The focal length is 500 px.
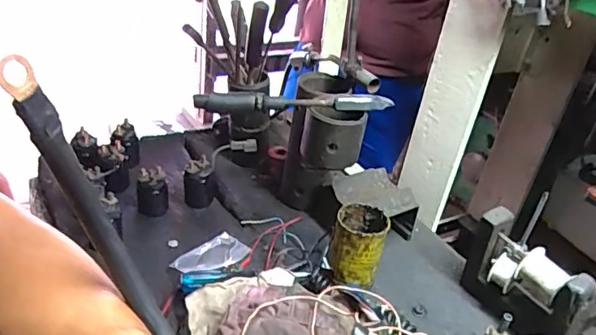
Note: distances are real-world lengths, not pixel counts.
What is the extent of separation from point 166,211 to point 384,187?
1.231 ft

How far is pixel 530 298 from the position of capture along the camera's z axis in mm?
706

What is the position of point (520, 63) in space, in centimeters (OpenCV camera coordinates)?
(47.7, -22.3, 107.4)

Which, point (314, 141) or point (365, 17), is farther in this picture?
point (365, 17)

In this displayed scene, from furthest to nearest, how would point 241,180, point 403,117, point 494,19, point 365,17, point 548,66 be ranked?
1. point 403,117
2. point 365,17
3. point 548,66
4. point 241,180
5. point 494,19

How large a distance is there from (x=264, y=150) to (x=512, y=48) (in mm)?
561

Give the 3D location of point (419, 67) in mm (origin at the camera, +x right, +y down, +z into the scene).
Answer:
(295, -242, 1219)

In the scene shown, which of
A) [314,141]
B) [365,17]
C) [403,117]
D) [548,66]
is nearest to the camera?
[314,141]

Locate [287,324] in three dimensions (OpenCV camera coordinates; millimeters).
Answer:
(-13, 184, 587)

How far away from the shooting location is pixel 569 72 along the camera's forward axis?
1.073 m

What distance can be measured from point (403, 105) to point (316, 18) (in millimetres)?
323

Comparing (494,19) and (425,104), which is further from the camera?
(425,104)

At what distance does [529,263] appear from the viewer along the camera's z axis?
663 millimetres

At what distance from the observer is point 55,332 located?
29.4cm

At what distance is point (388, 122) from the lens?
4.506 feet

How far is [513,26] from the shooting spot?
995 mm

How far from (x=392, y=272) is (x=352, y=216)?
145mm

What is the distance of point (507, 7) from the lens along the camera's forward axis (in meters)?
0.782

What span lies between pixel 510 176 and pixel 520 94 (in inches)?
7.99

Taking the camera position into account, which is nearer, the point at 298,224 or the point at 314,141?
the point at 314,141

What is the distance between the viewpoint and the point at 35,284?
0.304 m

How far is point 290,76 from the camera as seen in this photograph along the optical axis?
50.16 inches

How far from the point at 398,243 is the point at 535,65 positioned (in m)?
0.556
